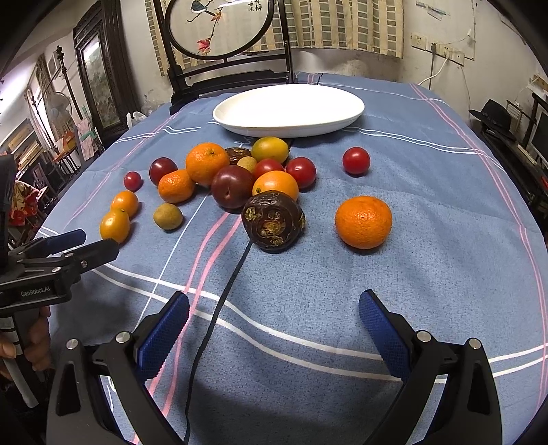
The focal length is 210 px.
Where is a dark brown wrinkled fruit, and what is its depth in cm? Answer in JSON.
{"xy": [273, 218], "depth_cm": 14.8}
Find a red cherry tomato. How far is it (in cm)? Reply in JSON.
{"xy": [301, 169], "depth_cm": 19.0}
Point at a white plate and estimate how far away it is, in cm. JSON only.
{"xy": [297, 110], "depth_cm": 33.7}
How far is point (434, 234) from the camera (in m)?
0.148
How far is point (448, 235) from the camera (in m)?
0.144
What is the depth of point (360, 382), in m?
0.095
